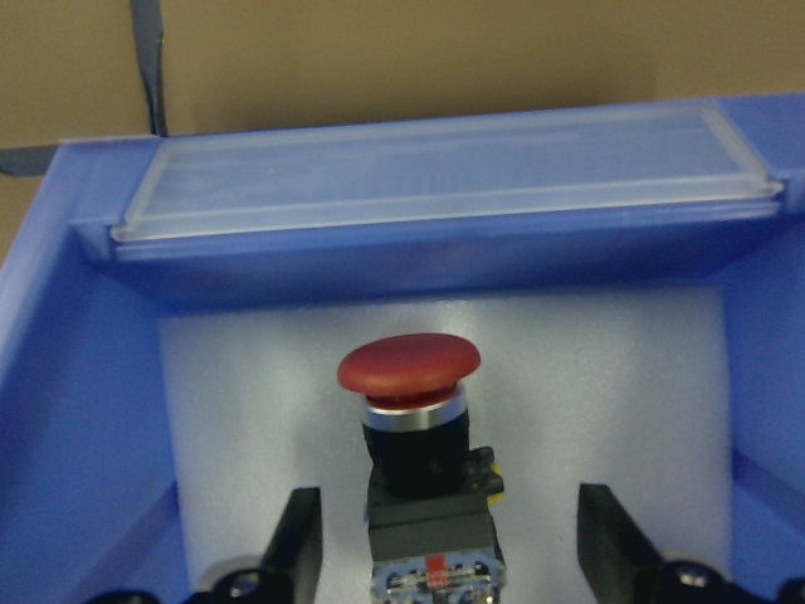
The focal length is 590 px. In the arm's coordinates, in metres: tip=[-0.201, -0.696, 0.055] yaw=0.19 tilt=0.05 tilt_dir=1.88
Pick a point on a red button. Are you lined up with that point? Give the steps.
Red button: at (404, 370)
Where the gripper would land: (448, 512)
Error right in the picture ≈ -0.010 m
Error up in the picture ≈ 0.041 m
Picture right, in the arm's axes = (cos(yaw), sin(yaw)) = (cos(0.19), sin(0.19)) = (0.982, 0.189)
Picture up, in the arm's axes = (-sin(yaw), cos(yaw)) = (-0.189, 0.982)
Move = error right × picture right + error up × picture up = -0.010 × (0.982, 0.189) + 0.041 × (-0.189, 0.982) = (-0.018, 0.038) m
Target = tip + move = (-0.201, -0.696) + (-0.018, 0.038) = (-0.219, -0.658) m
Length of the move = √((-0.018)² + 0.038²) = 0.042 m
Lined up (within 0.02 m)? 0.042 ≥ 0.02, so no
